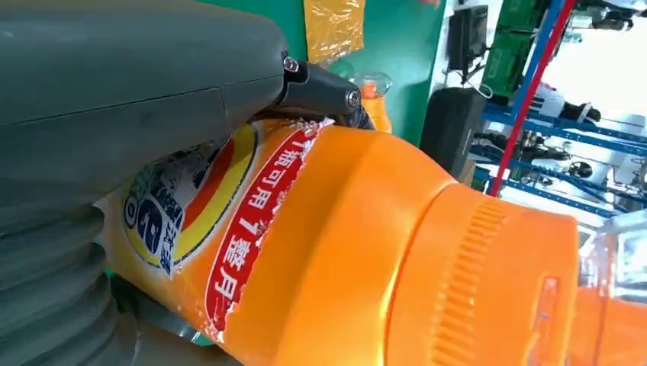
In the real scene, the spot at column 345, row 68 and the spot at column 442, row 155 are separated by 41cm, point to point.
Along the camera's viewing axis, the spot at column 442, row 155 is 75cm out.
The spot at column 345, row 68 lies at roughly 43cm from the camera.
